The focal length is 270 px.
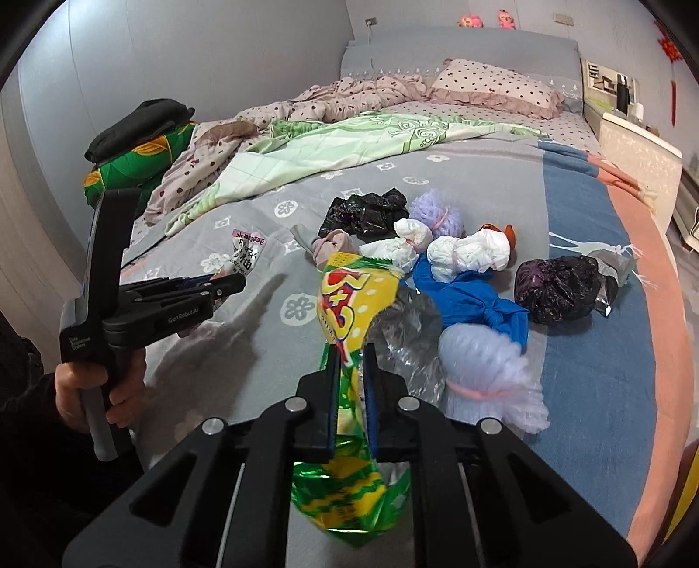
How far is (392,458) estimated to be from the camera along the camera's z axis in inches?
2.63

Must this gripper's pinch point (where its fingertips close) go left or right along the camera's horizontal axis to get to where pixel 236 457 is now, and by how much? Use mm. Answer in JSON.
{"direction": "left", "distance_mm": 36}

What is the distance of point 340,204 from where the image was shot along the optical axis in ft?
1.214

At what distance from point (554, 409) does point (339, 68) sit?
106.19 inches

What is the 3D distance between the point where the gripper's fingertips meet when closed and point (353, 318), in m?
0.024

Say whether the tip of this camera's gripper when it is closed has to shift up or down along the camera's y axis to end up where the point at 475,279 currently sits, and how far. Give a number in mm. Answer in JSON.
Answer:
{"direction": "up", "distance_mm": 41}

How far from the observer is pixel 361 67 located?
1.724m

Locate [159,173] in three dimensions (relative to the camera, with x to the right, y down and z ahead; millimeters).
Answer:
(-828, -479, 873)

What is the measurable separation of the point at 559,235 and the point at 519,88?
136.4cm

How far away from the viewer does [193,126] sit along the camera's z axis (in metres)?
0.925

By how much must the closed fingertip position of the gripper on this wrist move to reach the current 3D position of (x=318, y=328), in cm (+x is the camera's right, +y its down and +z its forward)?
(-2.9, 0.2, 10.0)

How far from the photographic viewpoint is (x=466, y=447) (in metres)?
0.063

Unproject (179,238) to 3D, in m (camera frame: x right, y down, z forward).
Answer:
(-0.327, -0.087, 0.433)

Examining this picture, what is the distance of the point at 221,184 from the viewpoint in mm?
540

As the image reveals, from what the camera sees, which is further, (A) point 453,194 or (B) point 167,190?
(B) point 167,190

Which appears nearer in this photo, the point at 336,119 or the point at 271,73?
the point at 336,119

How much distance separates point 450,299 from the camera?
0.635ft

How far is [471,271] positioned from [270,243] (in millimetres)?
270

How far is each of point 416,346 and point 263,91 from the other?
80.52 inches

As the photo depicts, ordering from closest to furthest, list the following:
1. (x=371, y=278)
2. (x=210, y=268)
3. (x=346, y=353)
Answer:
(x=346, y=353)
(x=371, y=278)
(x=210, y=268)

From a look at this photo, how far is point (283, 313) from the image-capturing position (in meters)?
0.253

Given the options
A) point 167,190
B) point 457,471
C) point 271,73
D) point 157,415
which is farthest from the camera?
point 271,73

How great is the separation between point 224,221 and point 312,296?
0.975 feet

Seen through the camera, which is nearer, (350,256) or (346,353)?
(346,353)

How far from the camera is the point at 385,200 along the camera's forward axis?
31.0 centimetres

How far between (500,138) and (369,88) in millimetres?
1215

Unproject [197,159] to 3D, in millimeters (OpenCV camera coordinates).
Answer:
(-527, -429, 742)
